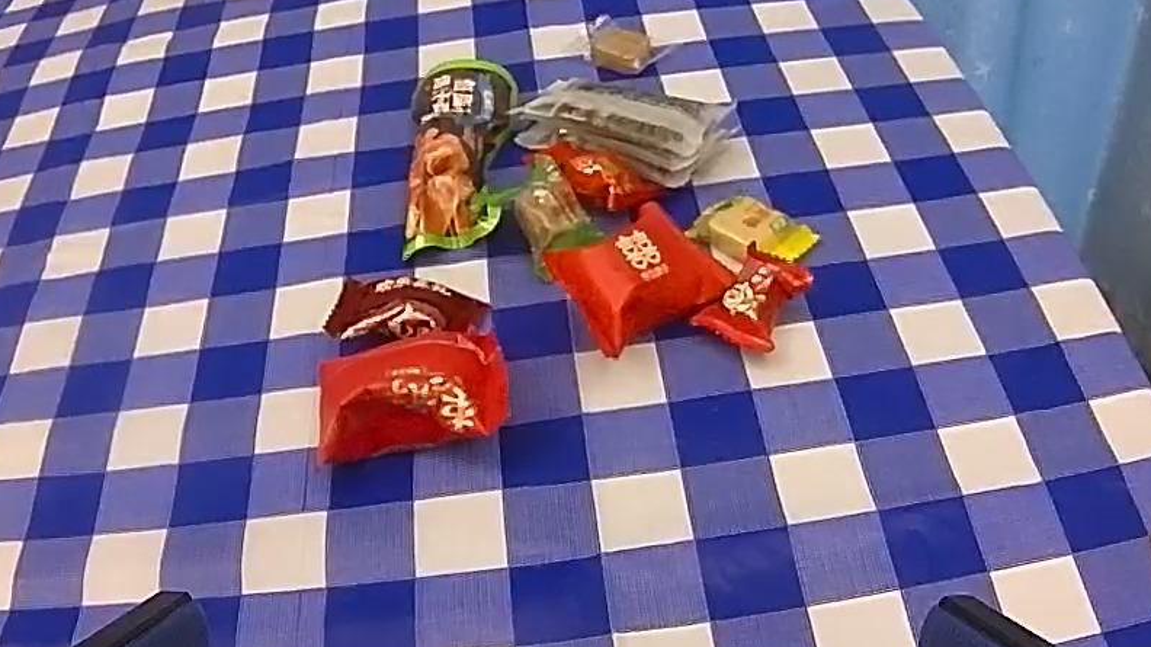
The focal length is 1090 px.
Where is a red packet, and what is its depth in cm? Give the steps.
Pixel: (425, 390)
Edge pixels: (320, 409), (505, 375)
Span in the image = sqrt((505 - 320)^2 + (409 - 375)^2) = 188 px
Real span ≈ 6.1 cm
Distance = focal length * real span / span in the image = 1090 * 6.1 / 188 = 35.4 cm
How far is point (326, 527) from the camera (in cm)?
34.2
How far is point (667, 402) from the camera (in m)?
0.36
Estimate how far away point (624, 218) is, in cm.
42.9
